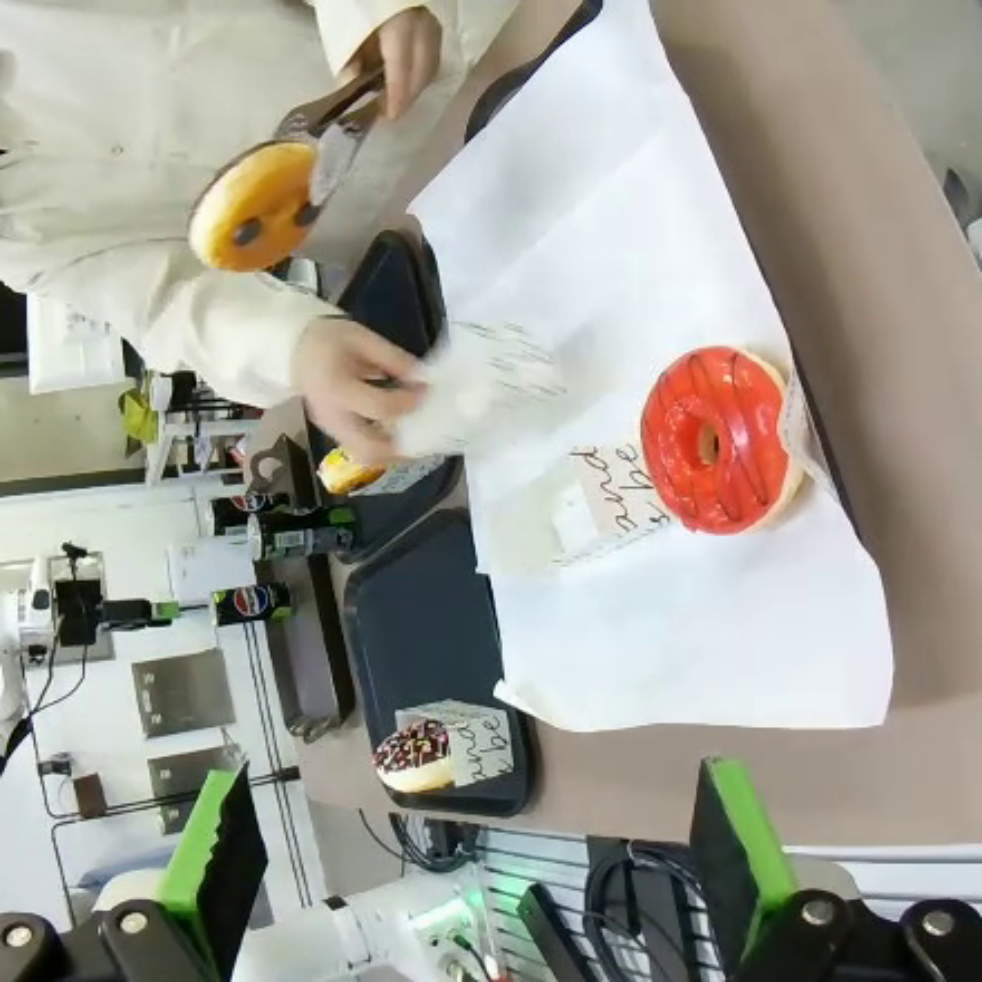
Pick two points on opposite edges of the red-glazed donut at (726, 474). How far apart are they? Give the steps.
Real size ≈ 9.0 cm
Opposite edges: (700, 349), (735, 531)
Size in pixels = √((735 − 700)² + (531 − 349)²) = 185 px
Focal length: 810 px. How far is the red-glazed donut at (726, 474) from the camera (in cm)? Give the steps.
Distance = focal length × real size ÷ size in pixels = 810 × 9.0 ÷ 185 = 39.4 cm
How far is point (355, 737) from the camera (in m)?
0.968
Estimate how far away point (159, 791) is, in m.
4.181
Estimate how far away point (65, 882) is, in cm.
386.2
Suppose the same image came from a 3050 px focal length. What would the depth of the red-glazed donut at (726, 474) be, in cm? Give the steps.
Distance = focal length × real size ÷ size in pixels = 3050 × 9.0 ÷ 185 = 148.4 cm
